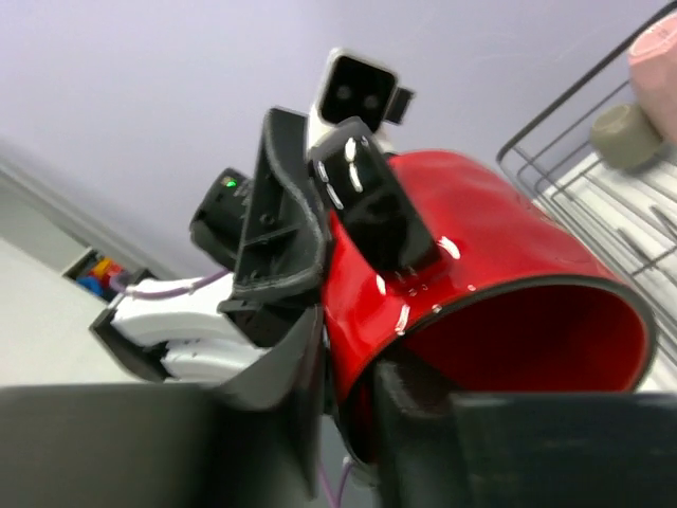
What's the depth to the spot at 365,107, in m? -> About 0.254 m
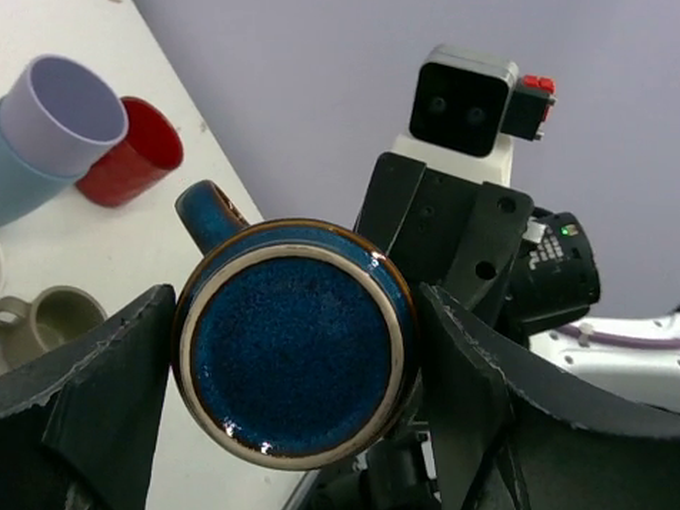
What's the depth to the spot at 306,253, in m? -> About 0.124 m
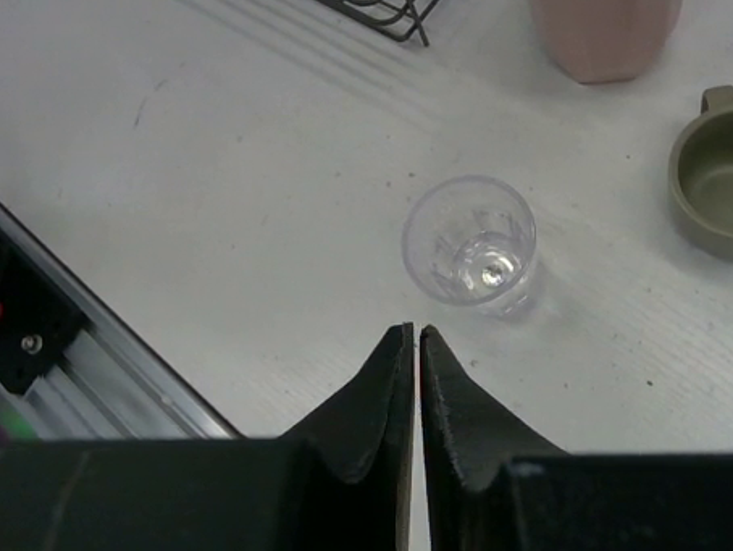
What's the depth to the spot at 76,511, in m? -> About 0.034 m
